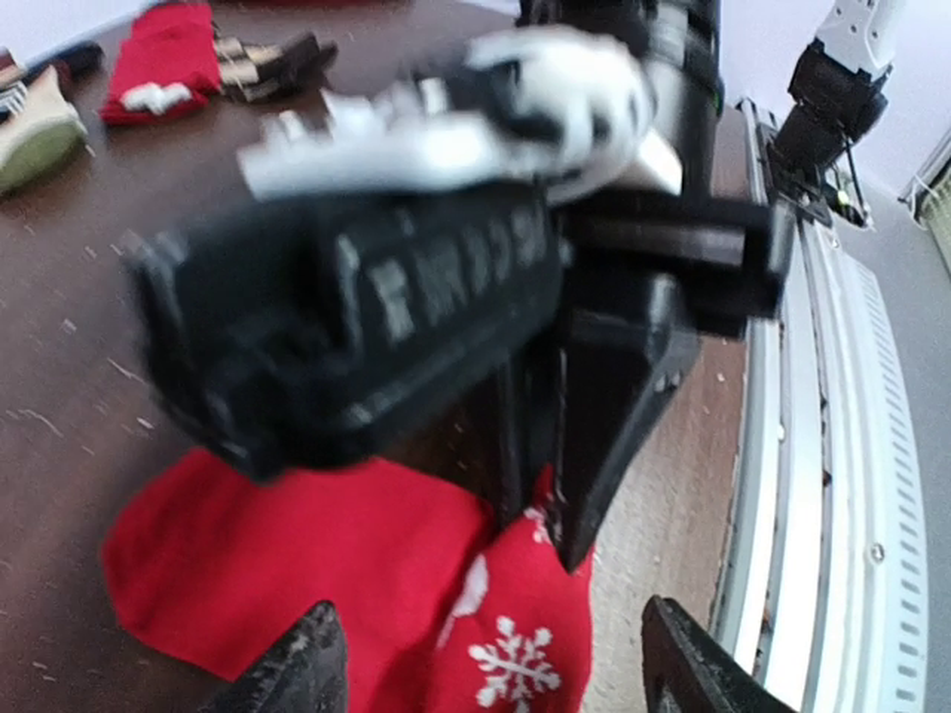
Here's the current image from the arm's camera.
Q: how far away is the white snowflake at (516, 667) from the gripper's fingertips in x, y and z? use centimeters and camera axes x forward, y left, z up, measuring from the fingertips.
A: (1.1, -0.5, -1.8)
